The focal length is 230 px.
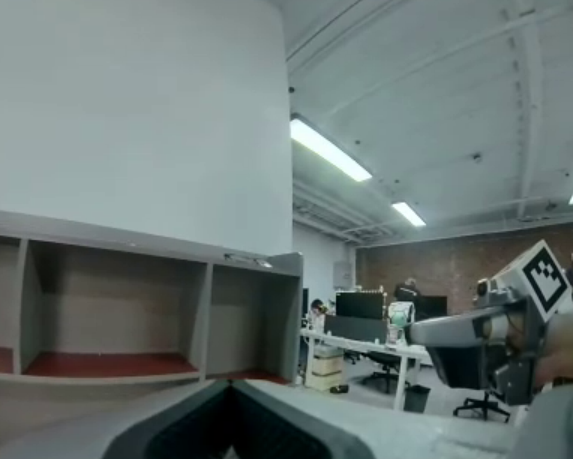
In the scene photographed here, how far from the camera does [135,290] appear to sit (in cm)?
38.7

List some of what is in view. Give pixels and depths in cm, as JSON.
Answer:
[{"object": "grey shelf", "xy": [90, 318], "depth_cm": 30.7}]

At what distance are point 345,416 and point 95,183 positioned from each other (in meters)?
0.537

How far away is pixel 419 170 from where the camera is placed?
2.940 metres

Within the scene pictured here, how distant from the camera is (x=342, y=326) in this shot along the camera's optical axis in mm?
2470

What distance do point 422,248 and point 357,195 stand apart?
2.226m

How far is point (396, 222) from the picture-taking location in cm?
457.0

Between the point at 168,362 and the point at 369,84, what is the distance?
2.253m

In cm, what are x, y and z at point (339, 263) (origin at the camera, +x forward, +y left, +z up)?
(508.7, -119.4, -72.7)

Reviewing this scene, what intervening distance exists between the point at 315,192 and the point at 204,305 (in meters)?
3.169

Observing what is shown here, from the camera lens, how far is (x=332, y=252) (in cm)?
515.9

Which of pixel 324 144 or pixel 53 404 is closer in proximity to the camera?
pixel 53 404

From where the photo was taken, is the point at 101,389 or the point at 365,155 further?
the point at 365,155

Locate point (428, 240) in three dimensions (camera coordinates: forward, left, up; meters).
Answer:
(4.665, -3.002, -0.154)

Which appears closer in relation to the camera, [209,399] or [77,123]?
[209,399]

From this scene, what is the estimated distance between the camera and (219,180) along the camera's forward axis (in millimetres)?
589

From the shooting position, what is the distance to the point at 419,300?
3.620m

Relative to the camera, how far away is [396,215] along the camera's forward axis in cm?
433.0
